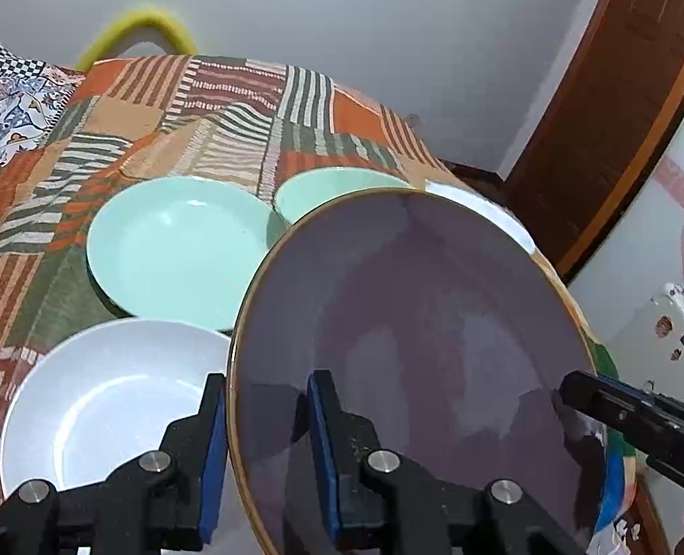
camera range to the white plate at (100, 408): 0.213 m
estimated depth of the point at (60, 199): 0.328 m
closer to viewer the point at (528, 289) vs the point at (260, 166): The point at (528, 289)
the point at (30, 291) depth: 0.259 m
